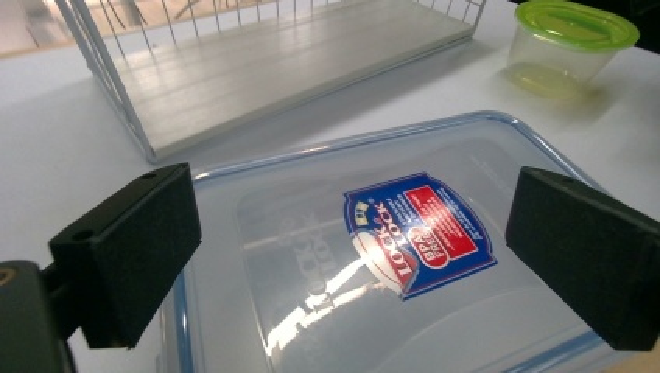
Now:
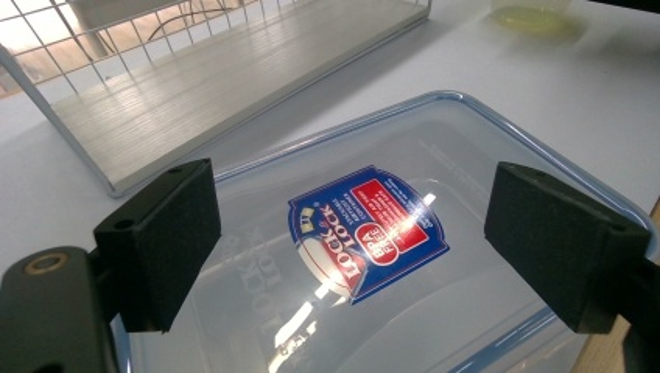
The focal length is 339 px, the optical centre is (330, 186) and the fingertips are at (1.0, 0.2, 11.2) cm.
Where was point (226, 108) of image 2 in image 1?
[268, 94]
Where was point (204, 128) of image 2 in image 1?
[247, 109]
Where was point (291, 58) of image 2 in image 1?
[335, 55]
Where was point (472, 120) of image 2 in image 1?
[521, 144]
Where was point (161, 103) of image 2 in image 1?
[205, 79]
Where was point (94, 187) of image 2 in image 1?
[133, 150]
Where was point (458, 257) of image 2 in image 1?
[505, 271]
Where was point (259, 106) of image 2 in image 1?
[301, 97]
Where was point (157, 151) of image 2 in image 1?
[200, 125]
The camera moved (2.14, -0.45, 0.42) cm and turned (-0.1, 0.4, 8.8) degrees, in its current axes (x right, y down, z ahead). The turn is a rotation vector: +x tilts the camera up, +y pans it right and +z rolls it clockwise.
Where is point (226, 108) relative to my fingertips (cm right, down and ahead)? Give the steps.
Same point in image 1: (268, 94)
Lens distortion: small
Without the rotation = (268, 94) rotated by (0.1, -0.4, -8.8) degrees = (252, 104)
Disparity in x = 252 − 226 = 26 px
Pixels from centre = 252 − 330 = -78 px
Depth = (focal length × move right − pixels from centre × move ahead) / disparity = (339 × 2.14 − (-78) × 0.42) / 26 = (725.46 − (-32.76)) / 26 = 758.22 / 26 = 29.2 cm
Right of the camera = (x − centre x) × depth / focal length = (226 − 330) × 29.2 / 339 = -9.0 cm
Down from the camera = (y − centre y) × depth / focal length = (108 − 186) × 29.2 / 339 = -6.7 cm
From the fingertips = (right, down, depth) − fingertips = (-9.0, -6.7, 29.2) − (1.0, 0.2, 11.2) = (-10.0, -6.9, 18.0) cm
Is that point where the fingertips would close? no
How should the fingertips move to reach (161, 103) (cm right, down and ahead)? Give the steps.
Same point in image 1: (205, 79)
Lens distortion: small
Without the rotation = (205, 79) rotated by (0.1, -0.4, -8.8) degrees = (187, 99)
Disparity in x = 187 − 161 = 26 px
Pixels from centre = 187 − 330 = -143 px
Depth = (focal length × move right − pixels from centre × move ahead) / disparity = (339 × 2.14 − (-143) × 0.42) / 26 = (725.46 − (-60.06)) / 26 = 785.52 / 26 = 30.2 cm
Right of the camera ≈ -15.2 cm
Down from the camera ≈ -7.5 cm
From the fingertips = (right, down, depth) − fingertips = (-15.2, -7.5, 30.2) − (1.0, 0.2, 11.2) = (-16.2, -7.7, 19.0) cm
Is that point where the fingertips would close? no
